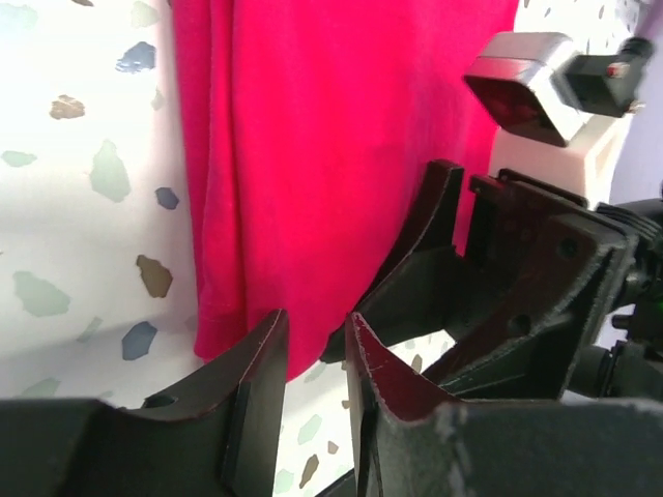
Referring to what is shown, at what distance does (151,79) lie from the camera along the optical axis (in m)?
0.143

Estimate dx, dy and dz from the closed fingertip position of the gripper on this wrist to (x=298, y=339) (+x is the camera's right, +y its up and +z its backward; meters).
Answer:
(-0.009, -0.015, -0.033)

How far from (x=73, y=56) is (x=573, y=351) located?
0.203 meters

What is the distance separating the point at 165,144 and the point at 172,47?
35 mm

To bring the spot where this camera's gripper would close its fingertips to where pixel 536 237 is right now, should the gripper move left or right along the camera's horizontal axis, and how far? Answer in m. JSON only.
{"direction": "right", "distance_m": 0.092}

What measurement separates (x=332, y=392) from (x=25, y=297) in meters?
0.165

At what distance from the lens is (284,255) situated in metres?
0.175

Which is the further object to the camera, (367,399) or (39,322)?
(39,322)

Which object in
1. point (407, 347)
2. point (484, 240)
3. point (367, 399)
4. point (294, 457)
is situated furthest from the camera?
point (407, 347)

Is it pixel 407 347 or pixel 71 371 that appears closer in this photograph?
pixel 71 371

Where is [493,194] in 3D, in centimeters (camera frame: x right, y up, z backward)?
(7.4, 2.8, -19.2)

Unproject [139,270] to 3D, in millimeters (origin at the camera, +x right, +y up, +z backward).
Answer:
(-75, -7, -152)

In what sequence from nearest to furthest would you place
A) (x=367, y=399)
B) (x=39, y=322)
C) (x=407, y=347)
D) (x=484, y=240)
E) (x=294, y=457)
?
(x=367, y=399) → (x=39, y=322) → (x=484, y=240) → (x=294, y=457) → (x=407, y=347)

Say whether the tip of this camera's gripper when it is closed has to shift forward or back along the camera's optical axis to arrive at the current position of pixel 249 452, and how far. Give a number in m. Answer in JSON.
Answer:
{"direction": "back", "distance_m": 0.070}

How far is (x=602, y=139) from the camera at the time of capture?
0.154 metres

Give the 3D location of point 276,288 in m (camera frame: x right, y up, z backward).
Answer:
(-0.026, -0.015, -0.168)

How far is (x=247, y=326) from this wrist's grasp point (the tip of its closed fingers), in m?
0.032

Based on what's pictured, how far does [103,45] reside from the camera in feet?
0.431

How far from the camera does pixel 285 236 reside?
175mm

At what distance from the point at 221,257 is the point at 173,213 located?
0.090ft

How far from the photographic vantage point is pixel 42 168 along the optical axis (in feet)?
0.413

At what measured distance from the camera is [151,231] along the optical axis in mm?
153

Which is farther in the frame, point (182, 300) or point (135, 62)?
point (182, 300)

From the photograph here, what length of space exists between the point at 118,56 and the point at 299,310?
11.8 cm

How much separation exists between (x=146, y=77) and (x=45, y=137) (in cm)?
3.9

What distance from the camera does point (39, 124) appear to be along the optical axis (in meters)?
0.123

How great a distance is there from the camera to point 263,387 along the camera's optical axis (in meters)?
0.093
